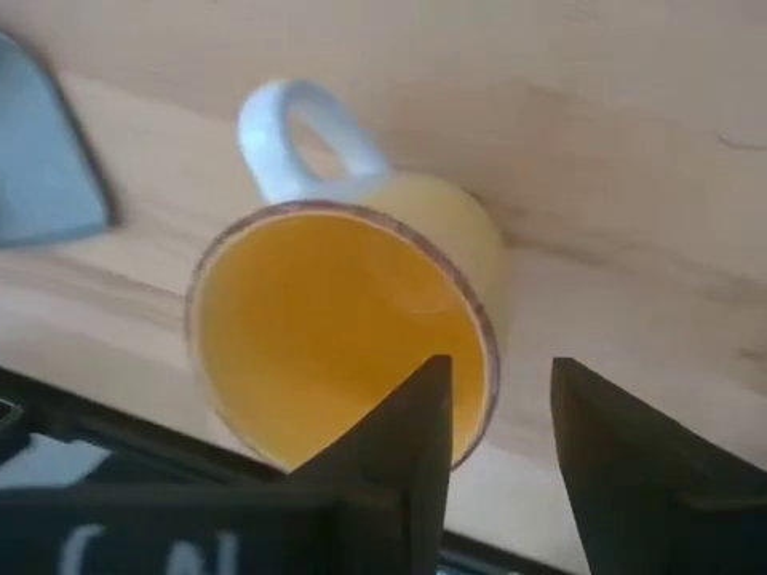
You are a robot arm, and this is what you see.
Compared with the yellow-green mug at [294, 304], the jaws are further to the right in the image.
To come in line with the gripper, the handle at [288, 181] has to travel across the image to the right.
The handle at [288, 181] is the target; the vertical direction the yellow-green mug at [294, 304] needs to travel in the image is up.
